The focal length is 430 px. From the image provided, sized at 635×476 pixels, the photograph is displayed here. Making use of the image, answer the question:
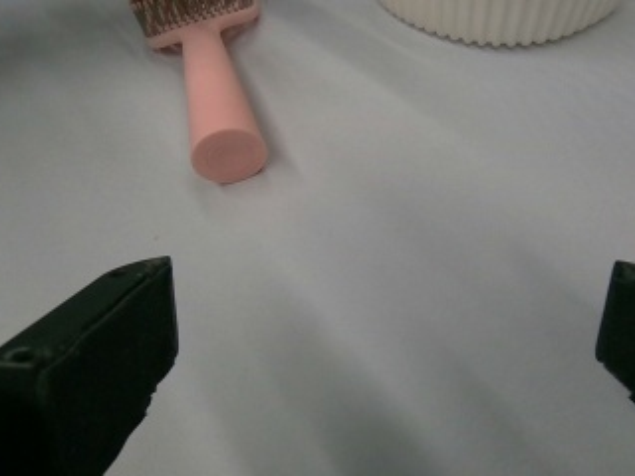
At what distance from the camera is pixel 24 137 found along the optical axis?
240mm

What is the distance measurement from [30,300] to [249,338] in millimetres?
95

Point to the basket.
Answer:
(501, 18)

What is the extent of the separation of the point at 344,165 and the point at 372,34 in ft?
0.315

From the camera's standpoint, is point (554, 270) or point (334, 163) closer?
point (554, 270)

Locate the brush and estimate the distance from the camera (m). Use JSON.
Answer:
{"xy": [223, 110], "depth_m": 0.180}

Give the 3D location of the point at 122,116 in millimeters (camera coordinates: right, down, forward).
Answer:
(-104, -65, 235)

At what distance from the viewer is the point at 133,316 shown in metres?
0.068

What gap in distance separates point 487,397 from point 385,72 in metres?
0.160

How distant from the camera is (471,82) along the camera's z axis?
201mm

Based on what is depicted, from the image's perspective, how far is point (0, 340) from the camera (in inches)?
6.64

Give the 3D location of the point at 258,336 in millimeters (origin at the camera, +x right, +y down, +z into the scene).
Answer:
(-20, 34, 150)

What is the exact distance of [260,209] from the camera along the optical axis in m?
0.181

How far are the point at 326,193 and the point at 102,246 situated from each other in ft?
0.317

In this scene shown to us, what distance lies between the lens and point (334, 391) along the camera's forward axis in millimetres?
134

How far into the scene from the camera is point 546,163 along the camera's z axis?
0.167 m

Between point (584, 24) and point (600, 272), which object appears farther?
point (584, 24)

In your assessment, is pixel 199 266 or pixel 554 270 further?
pixel 199 266

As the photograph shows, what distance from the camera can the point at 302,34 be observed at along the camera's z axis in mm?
246
